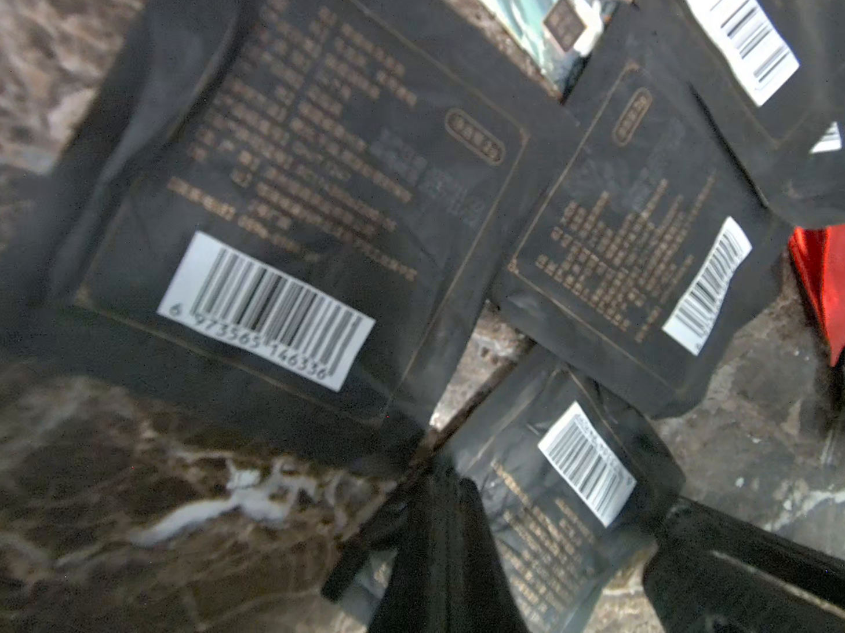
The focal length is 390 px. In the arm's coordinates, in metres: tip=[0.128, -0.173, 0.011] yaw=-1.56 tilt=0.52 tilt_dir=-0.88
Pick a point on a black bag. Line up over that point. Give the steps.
Black bag: pixel (314, 153)
Where the gripper would land: (453, 495)
Offset right in the picture ≈ -0.028 m
Offset up in the picture ≈ 0.074 m
Picture right, in the arm's axes = (cos(yaw), sin(yaw)) = (cos(-1.56), sin(-1.56)) = (0.011, -1.000)
Picture up, in the arm's axes = (-sin(yaw), cos(yaw)) = (1.000, 0.011)
Move = offset right · picture right + offset up · picture up = -0.028 · (0.011, -1.000) + 0.074 · (1.000, 0.011) = (0.074, 0.029) m
Target = tip + move = (0.128, -0.173) + (0.074, 0.029) = (0.202, -0.144) m
Length of the move = √(0.074² + 0.029²) = 0.079 m
Lined up already (within 0.02 m)? 0.079 ≥ 0.02, so no
